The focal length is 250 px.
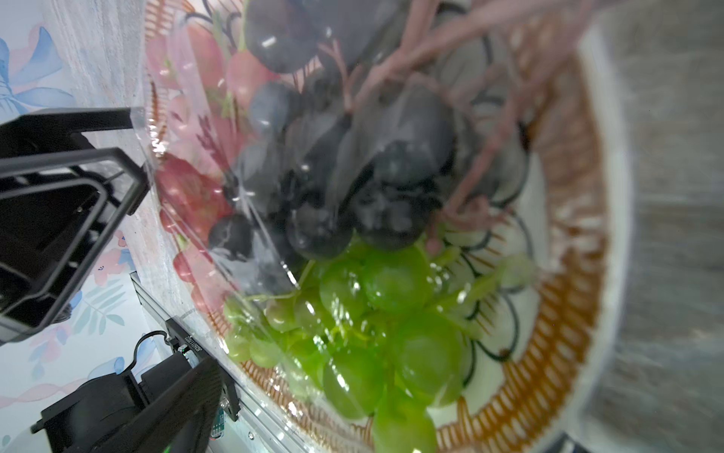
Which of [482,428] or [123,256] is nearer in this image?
[482,428]

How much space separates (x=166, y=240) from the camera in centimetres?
31.4

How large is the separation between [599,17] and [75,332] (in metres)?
0.772

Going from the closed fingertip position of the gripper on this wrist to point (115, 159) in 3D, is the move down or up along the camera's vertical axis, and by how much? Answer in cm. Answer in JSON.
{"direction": "up", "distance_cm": 7.5}

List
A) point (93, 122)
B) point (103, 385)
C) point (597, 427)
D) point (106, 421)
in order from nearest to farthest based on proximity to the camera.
point (597, 427), point (93, 122), point (106, 421), point (103, 385)

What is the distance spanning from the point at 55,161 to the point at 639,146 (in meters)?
0.183

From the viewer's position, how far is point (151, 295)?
481 mm

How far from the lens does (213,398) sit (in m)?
0.090

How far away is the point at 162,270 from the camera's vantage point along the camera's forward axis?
1.216 ft

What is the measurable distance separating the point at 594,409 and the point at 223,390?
0.362 m

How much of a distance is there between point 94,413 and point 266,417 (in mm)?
192

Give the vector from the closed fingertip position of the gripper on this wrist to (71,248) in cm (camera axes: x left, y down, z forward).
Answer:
(11.6, -4.2, 1.1)

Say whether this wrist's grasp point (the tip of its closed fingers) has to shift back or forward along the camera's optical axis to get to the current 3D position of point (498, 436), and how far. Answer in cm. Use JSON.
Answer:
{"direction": "back", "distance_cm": 2.3}

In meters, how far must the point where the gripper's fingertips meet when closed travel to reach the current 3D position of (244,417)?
0.316

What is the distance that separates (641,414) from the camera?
0.259 feet

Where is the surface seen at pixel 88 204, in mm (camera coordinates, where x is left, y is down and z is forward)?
(111, -9, 108)

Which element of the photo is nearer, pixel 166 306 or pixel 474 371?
pixel 474 371

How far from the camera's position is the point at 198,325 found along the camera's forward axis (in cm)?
33.8

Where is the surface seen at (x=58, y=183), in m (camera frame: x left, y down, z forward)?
(0.111, -0.015, 0.098)

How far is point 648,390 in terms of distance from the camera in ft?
0.251

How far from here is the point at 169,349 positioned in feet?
1.438

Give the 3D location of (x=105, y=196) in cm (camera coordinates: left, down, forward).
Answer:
(10.0, -1.1, 10.5)

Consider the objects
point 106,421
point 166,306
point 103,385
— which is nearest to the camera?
point 106,421

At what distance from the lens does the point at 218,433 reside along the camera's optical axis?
357mm

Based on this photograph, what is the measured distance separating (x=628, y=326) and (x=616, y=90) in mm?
63

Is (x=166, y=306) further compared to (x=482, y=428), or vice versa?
(x=166, y=306)
